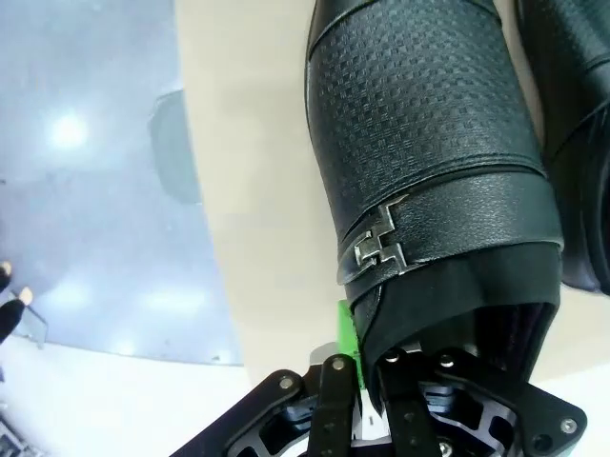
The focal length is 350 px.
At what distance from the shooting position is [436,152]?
0.10 metres

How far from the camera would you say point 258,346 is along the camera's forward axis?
29.5 cm

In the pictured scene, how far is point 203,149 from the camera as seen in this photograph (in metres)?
0.23

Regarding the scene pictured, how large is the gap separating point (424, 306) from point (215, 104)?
0.18 meters

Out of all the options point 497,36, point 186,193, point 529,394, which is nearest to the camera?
point 529,394

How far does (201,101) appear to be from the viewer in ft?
0.70

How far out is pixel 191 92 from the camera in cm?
21.1

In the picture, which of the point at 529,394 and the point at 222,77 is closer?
the point at 529,394

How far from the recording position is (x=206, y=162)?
231 millimetres

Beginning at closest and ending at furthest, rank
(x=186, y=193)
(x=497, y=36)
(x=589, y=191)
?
(x=497, y=36), (x=589, y=191), (x=186, y=193)

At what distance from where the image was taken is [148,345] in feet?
5.17

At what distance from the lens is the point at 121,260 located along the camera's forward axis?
136.7 centimetres

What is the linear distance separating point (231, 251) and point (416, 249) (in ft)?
0.60

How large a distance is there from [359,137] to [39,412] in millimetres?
3707

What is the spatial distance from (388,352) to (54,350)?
2419 mm

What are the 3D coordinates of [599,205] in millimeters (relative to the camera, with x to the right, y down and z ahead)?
(154, -15, 136)

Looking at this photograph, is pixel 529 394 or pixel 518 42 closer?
pixel 529 394

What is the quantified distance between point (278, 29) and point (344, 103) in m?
0.11

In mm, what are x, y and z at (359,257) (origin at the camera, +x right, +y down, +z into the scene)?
(18, 8, 113)

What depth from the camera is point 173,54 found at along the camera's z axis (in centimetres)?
99.9

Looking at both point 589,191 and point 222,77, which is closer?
point 589,191

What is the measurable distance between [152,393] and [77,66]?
1.74m

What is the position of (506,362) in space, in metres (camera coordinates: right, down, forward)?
(0.081, 0.052, 0.118)
